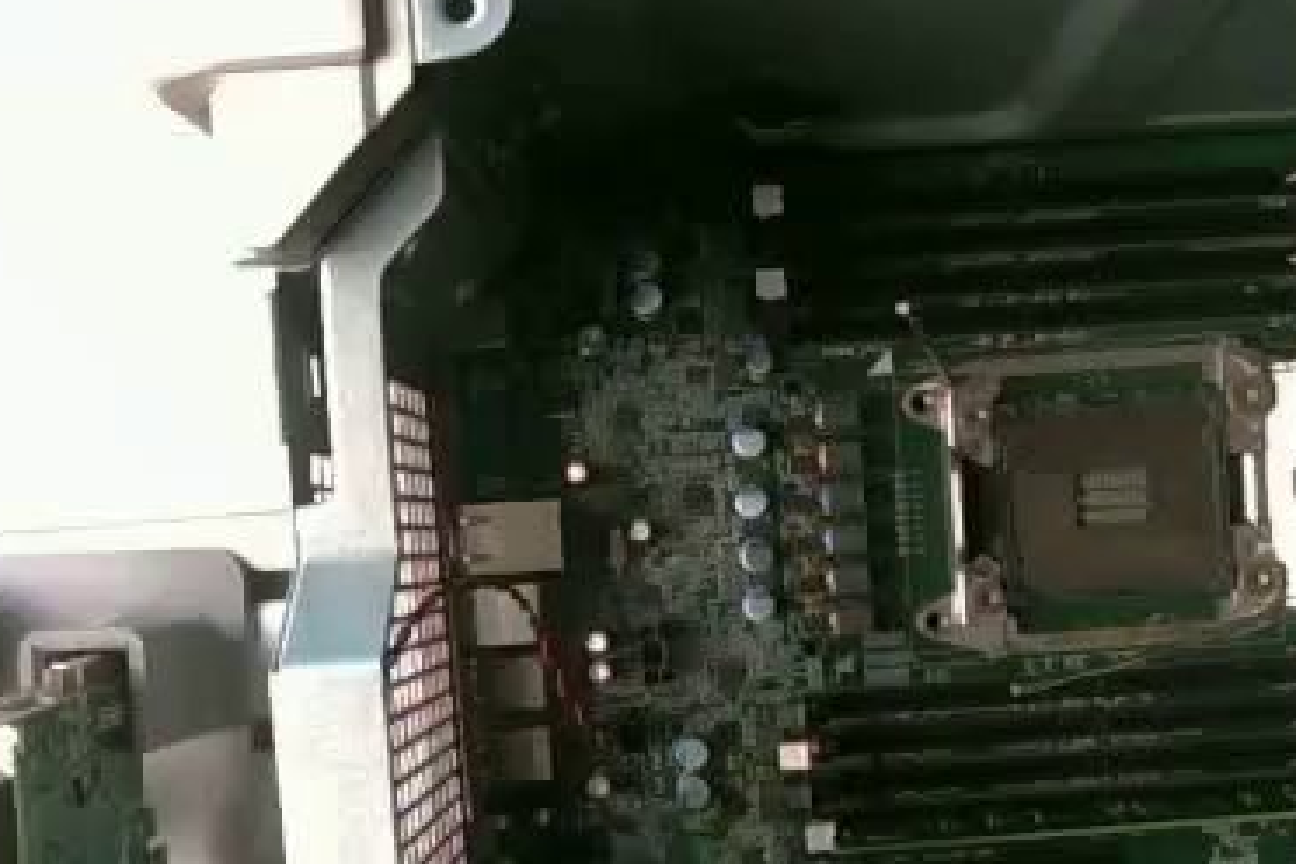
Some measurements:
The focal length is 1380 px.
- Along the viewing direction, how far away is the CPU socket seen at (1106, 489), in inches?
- about 13.8 in
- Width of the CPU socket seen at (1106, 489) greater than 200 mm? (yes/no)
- no
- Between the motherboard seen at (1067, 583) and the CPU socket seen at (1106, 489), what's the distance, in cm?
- about 2.6 cm
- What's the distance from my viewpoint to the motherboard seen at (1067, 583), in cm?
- about 35.1 cm
